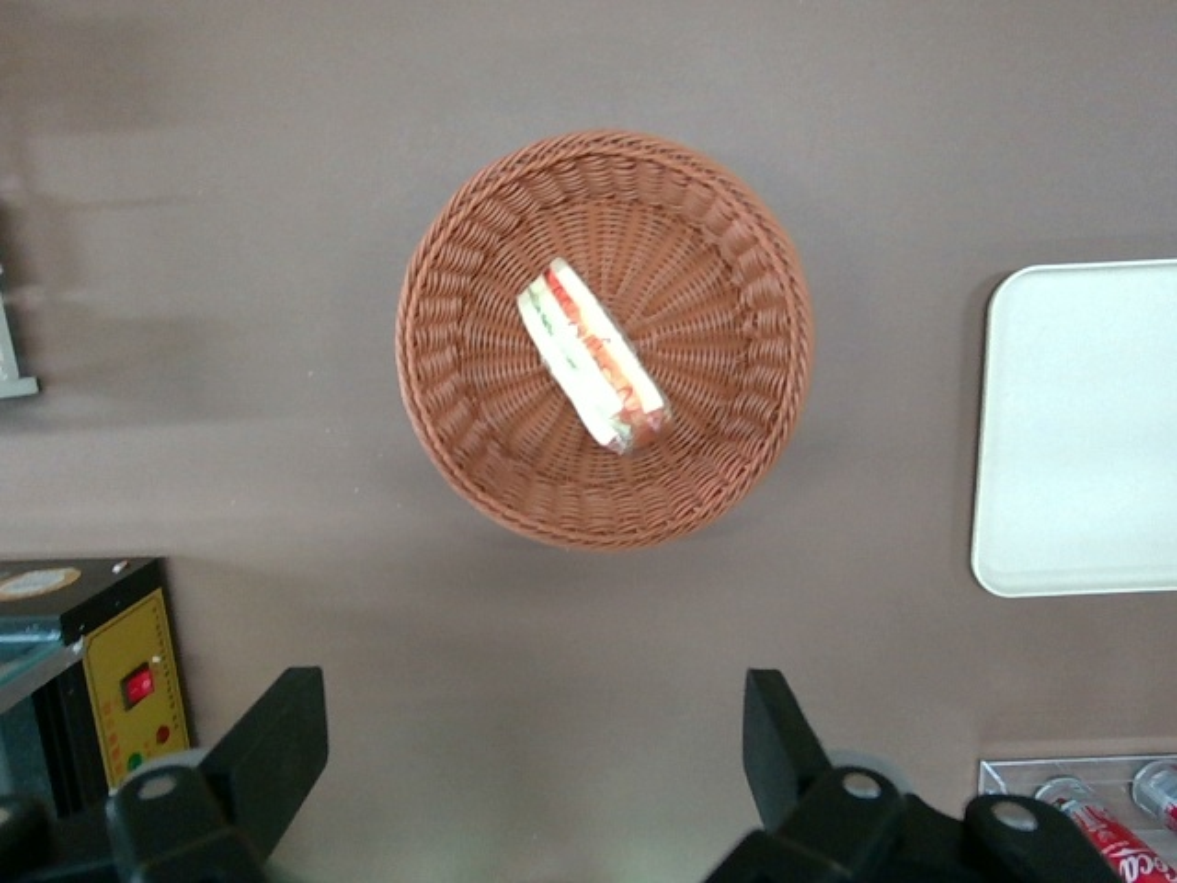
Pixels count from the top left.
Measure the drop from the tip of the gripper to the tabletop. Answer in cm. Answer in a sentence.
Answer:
The fingertips are 41.6 cm off the tabletop.
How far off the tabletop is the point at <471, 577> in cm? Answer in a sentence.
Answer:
Measured up from the tabletop, the point at <471, 577> is at 0.0 cm.
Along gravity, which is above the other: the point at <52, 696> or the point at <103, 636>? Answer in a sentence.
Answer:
The one that's higher is the point at <52, 696>.
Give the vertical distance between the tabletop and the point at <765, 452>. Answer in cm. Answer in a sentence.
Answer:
The point at <765, 452> is 5.6 cm above the tabletop.
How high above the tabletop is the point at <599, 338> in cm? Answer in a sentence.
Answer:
The point at <599, 338> is 8.7 cm above the tabletop.
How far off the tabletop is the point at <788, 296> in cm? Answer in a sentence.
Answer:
Measured up from the tabletop, the point at <788, 296> is at 5.7 cm.
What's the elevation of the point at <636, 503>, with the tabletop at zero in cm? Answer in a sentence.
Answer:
Relative to the tabletop, the height of the point at <636, 503> is 3.0 cm.
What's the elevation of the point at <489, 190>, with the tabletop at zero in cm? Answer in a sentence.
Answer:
The point at <489, 190> is 6.0 cm above the tabletop.
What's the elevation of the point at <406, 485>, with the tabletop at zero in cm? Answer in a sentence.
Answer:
Measured up from the tabletop, the point at <406, 485> is at 0.0 cm.
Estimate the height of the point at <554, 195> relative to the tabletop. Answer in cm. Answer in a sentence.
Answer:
Measured up from the tabletop, the point at <554, 195> is at 2.4 cm.
